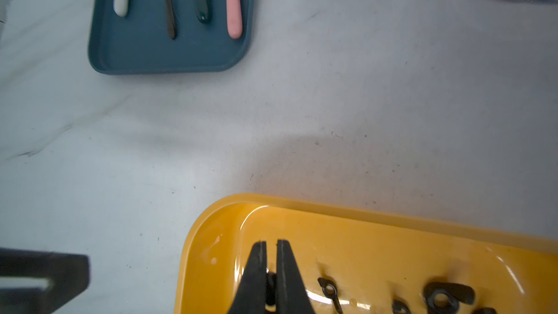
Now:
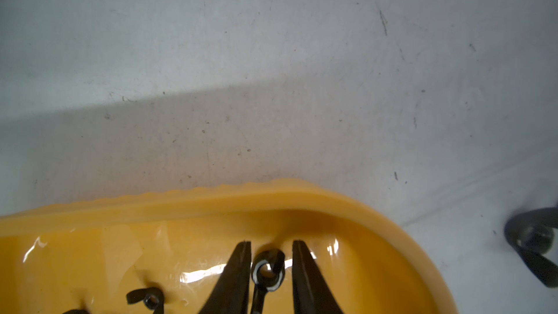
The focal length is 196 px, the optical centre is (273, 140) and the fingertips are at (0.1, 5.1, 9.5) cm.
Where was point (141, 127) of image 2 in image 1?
[341, 156]
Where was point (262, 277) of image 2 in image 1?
[435, 305]
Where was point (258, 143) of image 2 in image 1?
[441, 191]
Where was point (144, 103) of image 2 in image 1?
[348, 140]
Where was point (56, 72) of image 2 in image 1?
[286, 105]
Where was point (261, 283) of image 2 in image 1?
[435, 309]
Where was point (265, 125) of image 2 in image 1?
[450, 178]
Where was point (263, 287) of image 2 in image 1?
[437, 313]
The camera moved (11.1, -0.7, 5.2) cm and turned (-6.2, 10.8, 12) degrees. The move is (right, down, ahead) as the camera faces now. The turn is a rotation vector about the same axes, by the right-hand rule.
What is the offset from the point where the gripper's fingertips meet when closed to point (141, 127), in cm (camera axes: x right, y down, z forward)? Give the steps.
In image 1: (341, 156)
Lens distortion: small
Corrected for the turn = (341, 156) rotated by (6.2, -10.8, -12) degrees = (302, 125)
Parallax in x = 302 − 141 = 161 px
Pixels from centre = 302 − 273 = 29 px
Depth = (focal length × move right − pixels from centre × move ahead) / parallax = (196 × 11.1 − 29 × 5.2) / 161 = (2175.6 − 150.8) / 161 = 2024.8 / 161 = 12.6 cm
Right of the camera = (x − centre x) × depth / focal length = (141 − 273) × 12.6 / 196 = -8.5 cm
Down from the camera = (y − centre y) × depth / focal length = (127 − 140) × 12.6 / 196 = -0.8 cm
Offset = (right, down, depth) − fingertips = (-8.5, -0.8, 12.6) − (0.1, 5.1, 9.5) = (-8.6, -5.9, 3.1) cm
Would the fingertips close on that exact spot? no
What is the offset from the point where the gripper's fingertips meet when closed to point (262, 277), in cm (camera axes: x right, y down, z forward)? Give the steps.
In image 1: (435, 305)
Lens distortion: small
Corrected for the turn = (435, 305) rotated by (6.2, -10.8, -12) degrees = (395, 228)
Parallax in x = 395 − 262 = 133 px
Pixels from centre = 395 − 273 = 122 px
Depth = (focal length × move right − pixels from centre × move ahead) / parallax = (196 × 11.1 − 122 × 5.2) / 133 = (2175.6 − 634.4) / 133 = 1541.2 / 133 = 11.6 cm
Right of the camera ≈ -0.6 cm
Down from the camera ≈ 7.5 cm
Offset = (right, down, depth) − fingertips = (-0.6, 7.5, 11.6) − (0.1, 5.1, 9.5) = (-0.7, 2.4, 2.1) cm
Would the fingertips close on that exact spot? no
